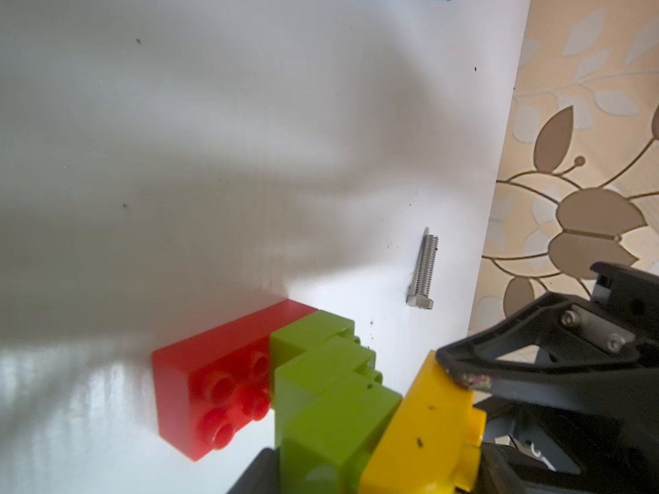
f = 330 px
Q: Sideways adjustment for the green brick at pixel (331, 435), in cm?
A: left: 1.2
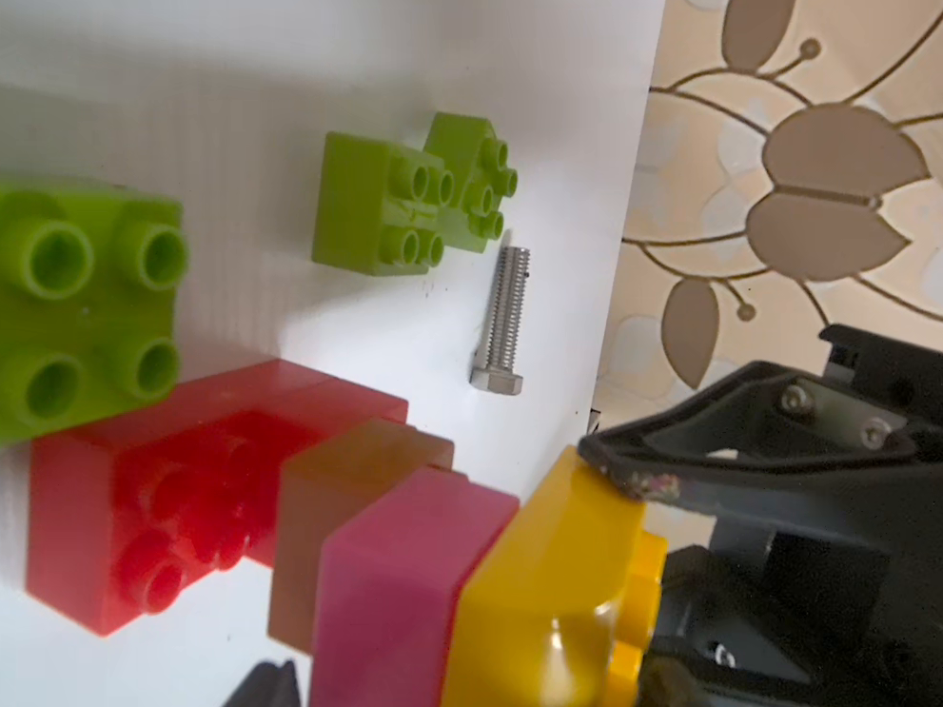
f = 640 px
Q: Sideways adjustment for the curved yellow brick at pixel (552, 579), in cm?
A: right: 1.1
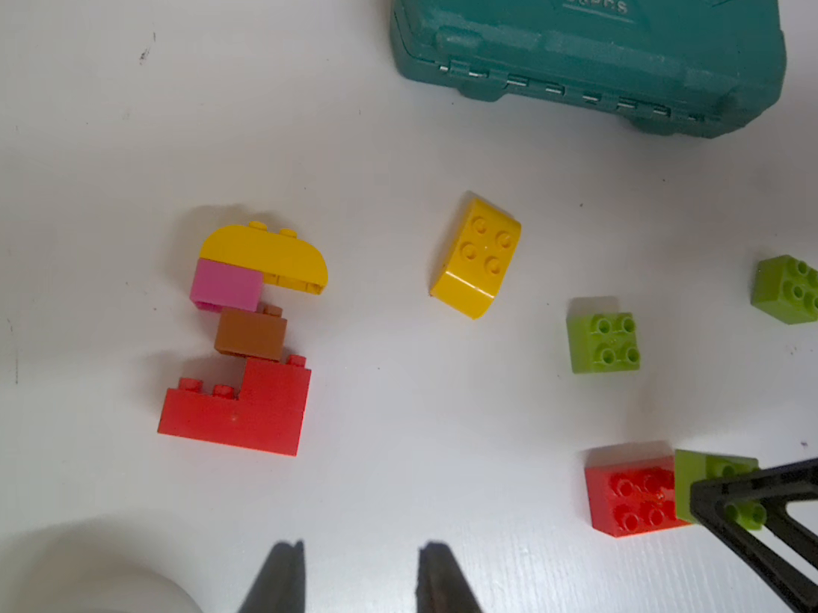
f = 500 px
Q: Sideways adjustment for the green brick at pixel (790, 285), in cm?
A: right: 26.8
